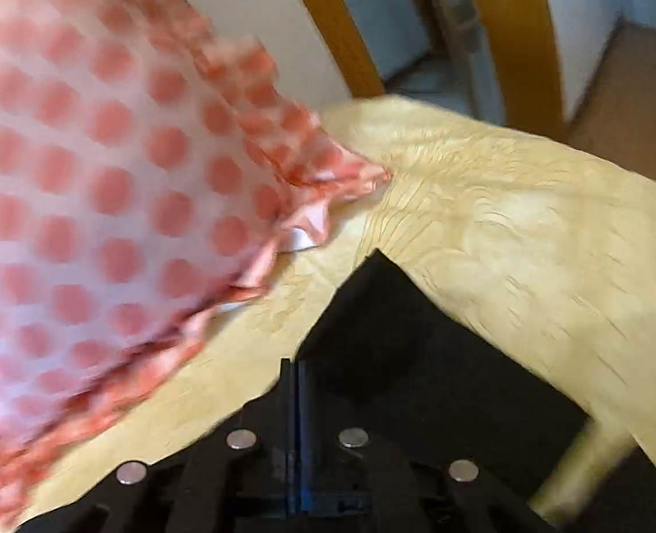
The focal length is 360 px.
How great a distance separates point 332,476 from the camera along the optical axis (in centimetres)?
6.8

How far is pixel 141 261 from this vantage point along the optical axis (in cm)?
19.2

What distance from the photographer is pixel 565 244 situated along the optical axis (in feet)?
0.549

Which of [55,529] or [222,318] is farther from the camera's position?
[222,318]

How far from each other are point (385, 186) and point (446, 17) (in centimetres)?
111.9

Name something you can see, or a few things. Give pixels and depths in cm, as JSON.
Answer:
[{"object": "yellow bedspread", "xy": [558, 252], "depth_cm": 16.6}]

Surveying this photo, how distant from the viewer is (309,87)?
44.0 cm

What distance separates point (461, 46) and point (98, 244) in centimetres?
131.4

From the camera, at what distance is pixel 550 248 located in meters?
0.170

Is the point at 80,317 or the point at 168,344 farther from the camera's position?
the point at 168,344

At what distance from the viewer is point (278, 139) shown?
262 millimetres

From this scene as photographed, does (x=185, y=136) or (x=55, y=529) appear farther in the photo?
(x=185, y=136)

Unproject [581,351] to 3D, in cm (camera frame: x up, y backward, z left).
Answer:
(-3.8, -13.1, -12.0)

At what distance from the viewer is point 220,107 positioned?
0.208 meters

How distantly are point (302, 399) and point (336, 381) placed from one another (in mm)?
79

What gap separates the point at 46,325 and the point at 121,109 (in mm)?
143

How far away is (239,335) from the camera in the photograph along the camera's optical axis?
0.218 meters

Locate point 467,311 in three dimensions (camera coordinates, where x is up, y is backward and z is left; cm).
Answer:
(-2.2, -17.0, -7.1)
